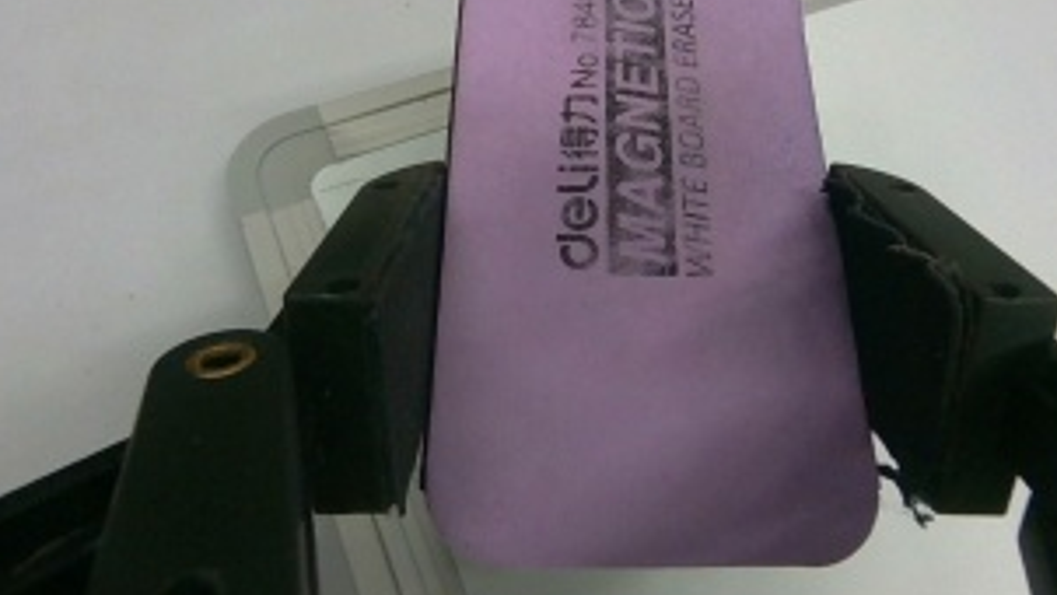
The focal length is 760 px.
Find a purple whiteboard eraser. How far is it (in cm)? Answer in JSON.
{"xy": [652, 442], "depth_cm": 8.3}
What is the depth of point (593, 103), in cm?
9.4
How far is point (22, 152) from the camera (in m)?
0.185
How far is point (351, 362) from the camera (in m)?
0.070
